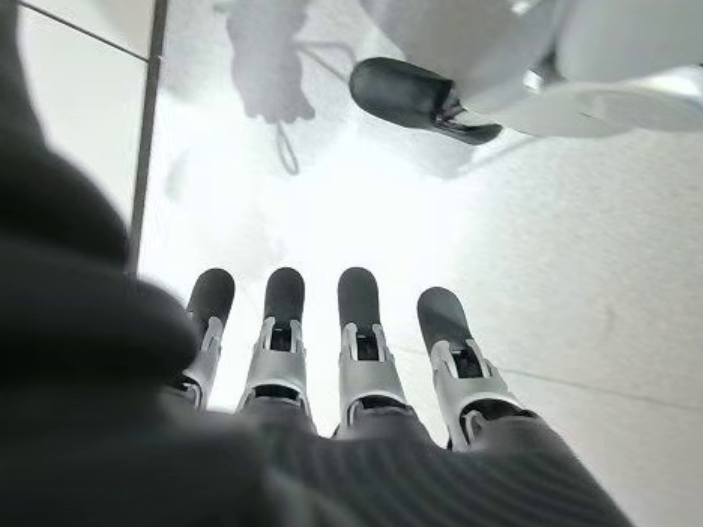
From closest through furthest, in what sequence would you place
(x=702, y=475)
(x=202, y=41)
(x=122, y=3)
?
(x=122, y=3), (x=202, y=41), (x=702, y=475)

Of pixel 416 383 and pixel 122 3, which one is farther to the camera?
pixel 416 383

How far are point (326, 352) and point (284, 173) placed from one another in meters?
0.245

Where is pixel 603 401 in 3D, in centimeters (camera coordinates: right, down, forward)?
(32.2, 18.1, 63.8)

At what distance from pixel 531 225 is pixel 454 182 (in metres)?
0.106

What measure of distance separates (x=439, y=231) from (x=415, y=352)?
0.162 meters

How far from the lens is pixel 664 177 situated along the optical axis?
576mm

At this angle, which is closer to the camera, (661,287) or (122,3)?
(122,3)

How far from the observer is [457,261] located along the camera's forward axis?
0.589 m

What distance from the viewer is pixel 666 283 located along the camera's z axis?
60.4cm

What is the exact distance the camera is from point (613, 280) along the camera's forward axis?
60.1cm

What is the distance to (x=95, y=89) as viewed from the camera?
1.220 feet

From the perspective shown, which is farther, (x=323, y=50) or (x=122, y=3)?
(x=323, y=50)

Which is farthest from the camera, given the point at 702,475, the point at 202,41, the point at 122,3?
the point at 702,475

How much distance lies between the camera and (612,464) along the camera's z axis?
0.660 m

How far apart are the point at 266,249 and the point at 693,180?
49.9 centimetres

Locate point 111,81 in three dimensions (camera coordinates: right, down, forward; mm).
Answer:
(-221, -170, 391)

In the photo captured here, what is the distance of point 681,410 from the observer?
25.37 inches

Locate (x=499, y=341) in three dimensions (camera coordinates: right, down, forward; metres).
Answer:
(0.187, 0.102, 0.615)

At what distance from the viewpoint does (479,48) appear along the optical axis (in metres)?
0.538

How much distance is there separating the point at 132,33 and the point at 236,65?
13.7cm

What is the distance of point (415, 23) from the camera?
526mm

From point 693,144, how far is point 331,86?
1.346 feet
